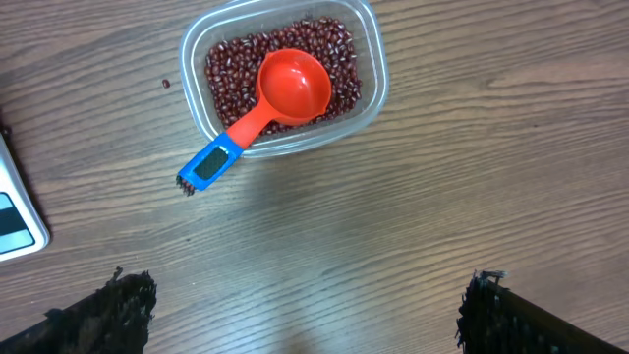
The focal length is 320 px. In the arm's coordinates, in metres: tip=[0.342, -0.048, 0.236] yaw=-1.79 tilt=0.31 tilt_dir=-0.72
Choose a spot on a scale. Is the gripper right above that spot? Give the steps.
Scale: at (25, 236)
Going straight down, the gripper lands at: (277, 172)
Gap right in the image: about -0.237 m
Gap up in the image: about -0.056 m
Image right, in the arm's axes = (cos(yaw), sin(yaw)) = (cos(-1.79), sin(-1.79)) = (-0.217, -0.976)
Image up, in the arm's axes = (-sin(yaw), cos(yaw)) = (0.976, -0.217)
Move = gap right * image right + gap up * image up = -0.237 * (-0.217, -0.976) + (-0.056) * (0.976, -0.217) = (-0.003, 0.243) m
Target = tip + move = (0.342, -0.048) + (-0.003, 0.243) = (0.339, 0.195) m
Distance to move = sqrt((-0.003)^2 + 0.243^2) = 0.243 m
Lined up (within 0.02 m)? 0.243 >= 0.02, so no
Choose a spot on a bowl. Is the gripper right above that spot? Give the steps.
Bowl: at (241, 18)
Going straight down, the gripper lands at: (277, 172)
Gap right in the image: about -0.029 m
Gap up in the image: about 0.131 m
Image right, in the arm's axes = (cos(yaw), sin(yaw)) = (cos(-1.79), sin(-1.79)) = (-0.217, -0.976)
Image up, in the arm's axes = (-sin(yaw), cos(yaw)) = (0.976, -0.217)
Move = gap right * image right + gap up * image up = -0.029 * (-0.217, -0.976) + 0.131 * (0.976, -0.217) = (0.134, 0.000) m
Target = tip + move = (0.342, -0.048) + (0.134, 0.000) = (0.476, -0.048) m
Distance to move = sqrt(0.134^2 + 0.000^2) = 0.134 m
Lined up (within 0.02 m)? 0.134 >= 0.02, so no
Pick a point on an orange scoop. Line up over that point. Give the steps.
Orange scoop: at (293, 87)
Going straight down, the gripper lands at: (277, 172)
Gap right in the image: about 0.012 m
Gap up in the image: about 0.081 m
Image right, in the arm's axes = (cos(yaw), sin(yaw)) = (cos(-1.79), sin(-1.79)) = (-0.217, -0.976)
Image up, in the arm's axes = (-sin(yaw), cos(yaw)) = (0.976, -0.217)
Move = gap right * image right + gap up * image up = 0.012 * (-0.217, -0.976) + 0.081 * (0.976, -0.217) = (0.076, -0.029) m
Target = tip + move = (0.342, -0.048) + (0.076, -0.029) = (0.418, -0.077) m
Distance to move = sqrt(0.076^2 + (-0.029)^2) = 0.081 m
Lined up before moving (within 0.02 m)? 0.081 >= 0.02, so no
